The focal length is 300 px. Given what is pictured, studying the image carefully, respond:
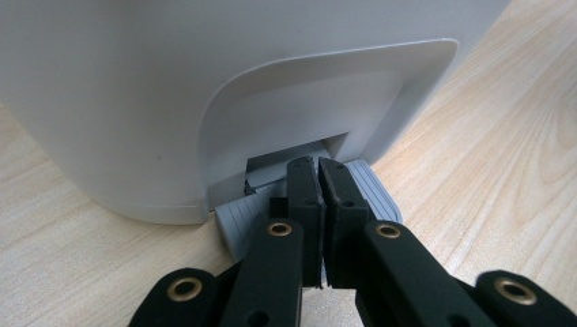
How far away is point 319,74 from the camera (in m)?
0.070

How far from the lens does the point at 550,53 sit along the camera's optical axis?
26.0 cm

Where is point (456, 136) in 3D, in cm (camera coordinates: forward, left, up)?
(17.1, -9.8, 1.6)

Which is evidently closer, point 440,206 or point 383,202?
point 383,202

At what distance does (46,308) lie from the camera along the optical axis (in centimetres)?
9.1

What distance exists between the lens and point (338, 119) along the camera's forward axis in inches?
3.82

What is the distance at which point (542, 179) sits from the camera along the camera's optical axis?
0.162 meters

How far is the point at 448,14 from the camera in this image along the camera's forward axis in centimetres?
6.6

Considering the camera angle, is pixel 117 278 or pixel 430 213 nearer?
pixel 117 278

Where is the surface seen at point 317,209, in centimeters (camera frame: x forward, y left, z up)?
(7.6, -0.7, -1.2)

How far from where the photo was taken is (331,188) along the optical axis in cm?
8.2

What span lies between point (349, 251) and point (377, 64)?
0.160 ft

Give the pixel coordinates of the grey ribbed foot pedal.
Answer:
(370, 195)

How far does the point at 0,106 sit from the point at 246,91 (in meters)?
0.144

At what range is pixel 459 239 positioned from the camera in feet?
0.425

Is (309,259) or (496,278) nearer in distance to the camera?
(496,278)

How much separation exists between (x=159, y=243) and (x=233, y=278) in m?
0.057

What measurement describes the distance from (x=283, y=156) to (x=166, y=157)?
0.051 metres
